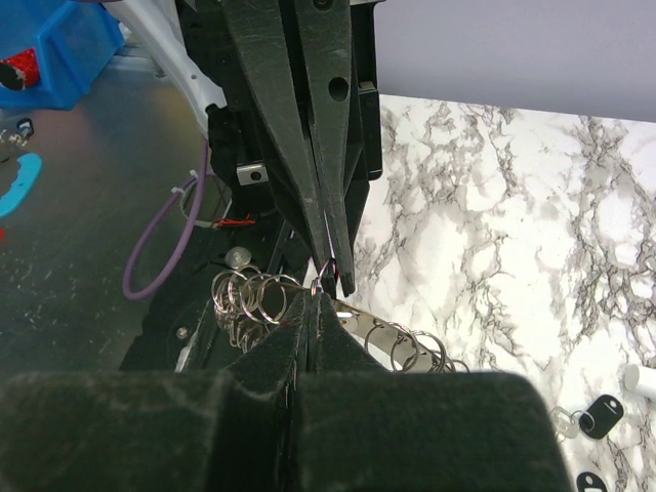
> depth check: the point at column 5, row 134 vs the point at column 413, row 261, which is farther
The point at column 5, row 134
> Estimate depth: the point at column 572, row 210. Report lengths in cm.
48.9 centimetres
> whats closer to the camera the point at column 314, row 171 or the point at column 417, row 259
The point at column 314, row 171
> From the point at column 511, row 123, how far is the point at column 417, row 259 in cm?
28.6 centimetres
> How far is the point at column 511, row 123 from me, looking through this camera in cm?
58.4 centimetres
